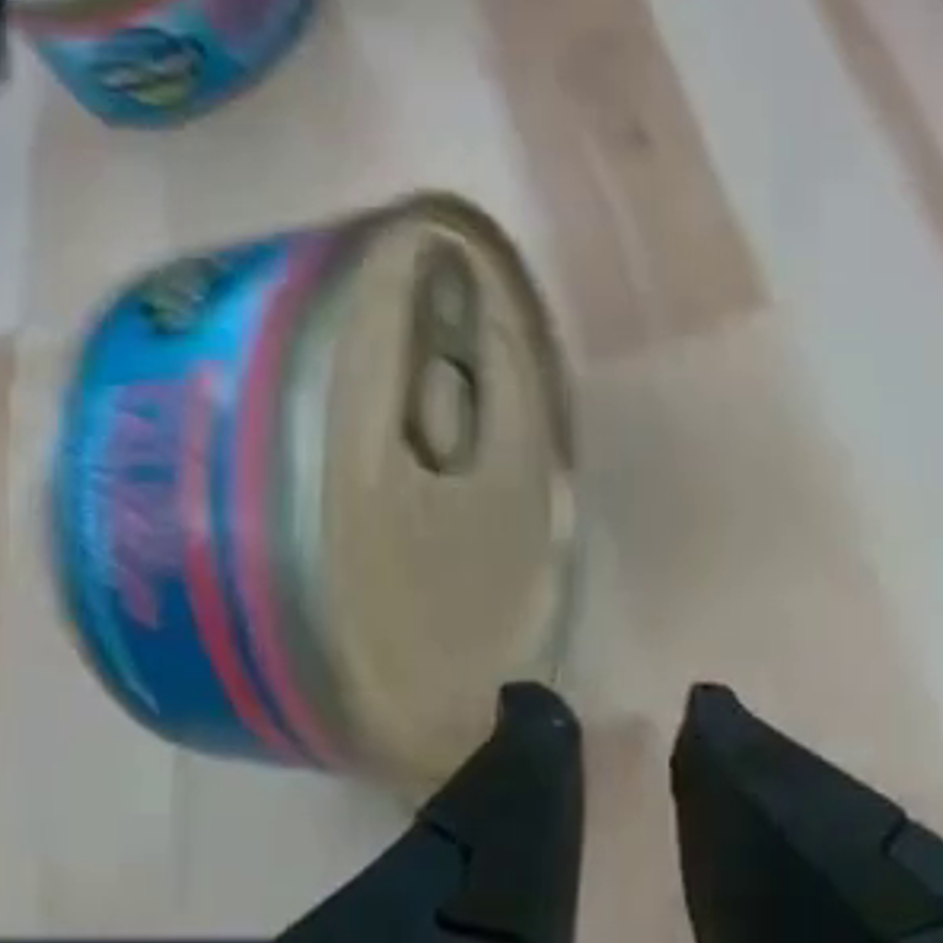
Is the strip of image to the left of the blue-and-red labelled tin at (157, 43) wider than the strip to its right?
no
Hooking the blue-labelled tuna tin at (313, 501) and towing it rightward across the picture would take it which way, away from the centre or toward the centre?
toward the centre
